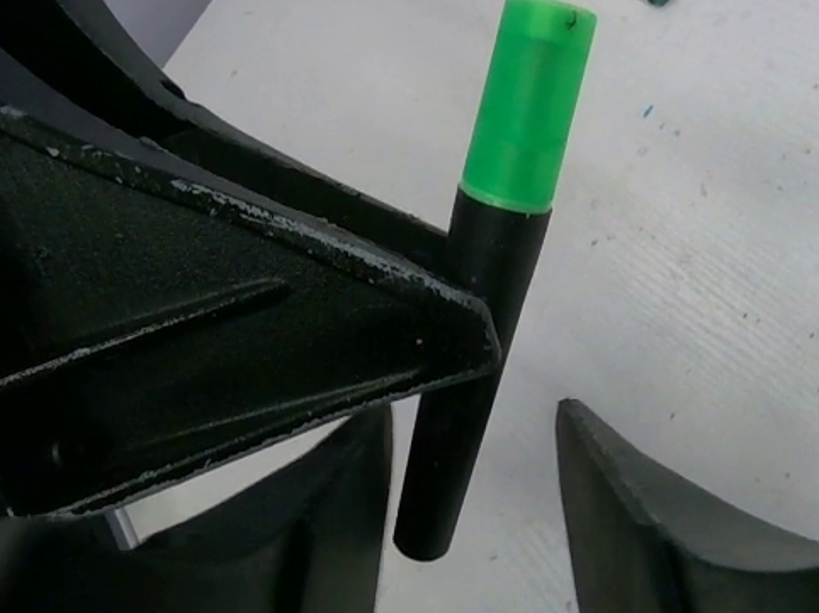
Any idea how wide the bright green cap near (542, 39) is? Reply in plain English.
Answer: I'd say 14 mm.
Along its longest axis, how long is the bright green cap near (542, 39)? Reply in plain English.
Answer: About 32 mm.
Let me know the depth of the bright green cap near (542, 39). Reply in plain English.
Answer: Its depth is about 101 mm.
